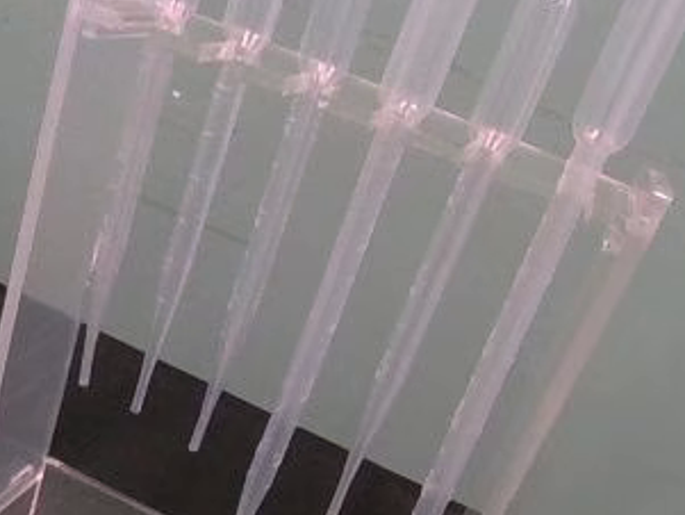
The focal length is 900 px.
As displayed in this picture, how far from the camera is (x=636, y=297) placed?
63.2 cm

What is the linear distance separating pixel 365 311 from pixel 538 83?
0.473 metres

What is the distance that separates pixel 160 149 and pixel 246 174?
7.9 cm

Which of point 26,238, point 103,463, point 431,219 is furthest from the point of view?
point 431,219

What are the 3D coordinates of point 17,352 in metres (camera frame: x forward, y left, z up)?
(0.271, 0.101, -0.029)

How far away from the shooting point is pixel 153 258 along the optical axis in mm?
739

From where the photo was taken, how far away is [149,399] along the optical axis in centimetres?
41.2

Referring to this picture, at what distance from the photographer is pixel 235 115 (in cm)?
24.6

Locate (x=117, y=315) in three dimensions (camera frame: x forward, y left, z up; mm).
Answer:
(766, 195, -51)

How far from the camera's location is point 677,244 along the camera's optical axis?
24.24 inches

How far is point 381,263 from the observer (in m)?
0.671

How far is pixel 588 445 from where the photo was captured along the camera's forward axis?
0.667 meters

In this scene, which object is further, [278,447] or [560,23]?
[278,447]

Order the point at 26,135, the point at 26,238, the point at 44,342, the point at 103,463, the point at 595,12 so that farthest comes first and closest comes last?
the point at 26,135 → the point at 595,12 → the point at 103,463 → the point at 44,342 → the point at 26,238

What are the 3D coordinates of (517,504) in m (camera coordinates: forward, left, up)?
(0.693, -0.136, -0.193)

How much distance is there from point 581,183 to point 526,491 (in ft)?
1.672

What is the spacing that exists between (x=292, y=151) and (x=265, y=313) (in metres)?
0.483

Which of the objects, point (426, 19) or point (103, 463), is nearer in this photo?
point (426, 19)

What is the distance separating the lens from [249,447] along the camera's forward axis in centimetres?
40.5

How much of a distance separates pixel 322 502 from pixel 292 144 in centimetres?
20.2

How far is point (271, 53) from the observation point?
241mm

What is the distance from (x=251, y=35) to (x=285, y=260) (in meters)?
0.461

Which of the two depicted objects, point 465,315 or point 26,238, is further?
point 465,315
